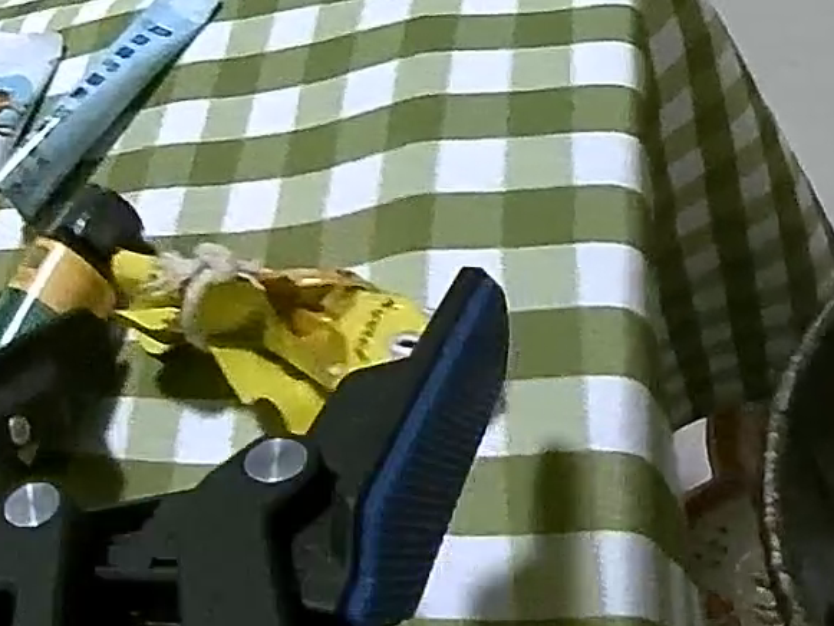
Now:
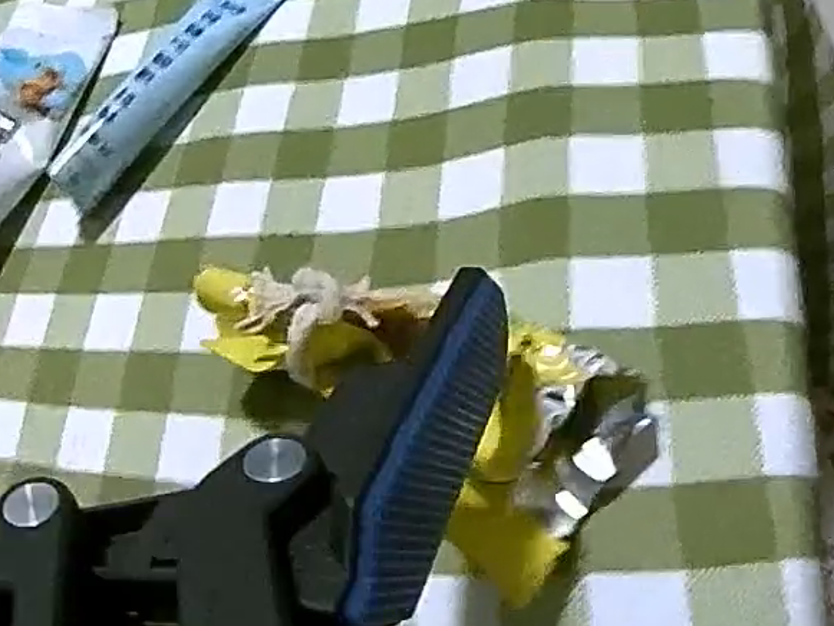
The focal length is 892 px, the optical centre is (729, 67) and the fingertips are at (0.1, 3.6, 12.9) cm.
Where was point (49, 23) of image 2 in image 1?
[1, 49]
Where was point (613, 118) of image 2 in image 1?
[482, 123]
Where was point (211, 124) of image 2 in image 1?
[138, 137]
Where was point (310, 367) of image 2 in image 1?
[205, 330]
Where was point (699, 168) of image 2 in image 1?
[555, 168]
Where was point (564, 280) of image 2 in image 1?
[423, 269]
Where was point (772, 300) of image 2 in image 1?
[614, 290]
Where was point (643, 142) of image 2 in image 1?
[507, 145]
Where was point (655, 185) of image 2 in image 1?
[513, 184]
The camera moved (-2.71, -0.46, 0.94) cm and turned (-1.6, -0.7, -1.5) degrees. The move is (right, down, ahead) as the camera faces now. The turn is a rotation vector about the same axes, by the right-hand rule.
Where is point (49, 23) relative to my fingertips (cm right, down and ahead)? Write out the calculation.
Match in image 1: (1, 49)
Lens distortion: too large to triangulate
Estimated depth ≈ 20.2 cm
Right of the camera ≈ -19.7 cm
Down from the camera ≈ -1.3 cm
Offset = (right, down, depth) − fingertips = (-19.7, -1.3, 20.2) − (0.1, 3.6, 12.9) = (-19.8, -4.9, 7.3) cm
Would the fingertips close on that exact spot? no
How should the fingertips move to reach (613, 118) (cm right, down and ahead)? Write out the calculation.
Match in image 1: (482, 123)
Lens distortion: small
With the camera's turn undone = (482, 123) rotated by (1.6, 0.7, 1.5) degrees = (493, 92)
Parallax in x = 493 − 613 = -120 px
Pixels from centre = 493 − 729 = -236 px
Depth = (focal length × move right − pixels from centre × move ahead) / parallax = (892 × (-2.71) − (-236) × 0.94) / (-120) = (-2417.32 − (-221.84)) / (-120) = -2195.48 / (-120) = 18.3 cm
Right of the camera = (x − centre x) × depth / focal length = (613 − 729) × 18.3 / 892 = -2.4 cm
Down from the camera = (y − centre y) × depth / focal length = (118 − 67) × 18.3 / 892 = 1.0 cm
Offset = (right, down, depth) − fingertips = (-2.4, 1.0, 18.3) − (0.1, 3.6, 12.9) = (-2.5, -2.6, 5.4) cm
Would the fingertips close on that exact spot? no
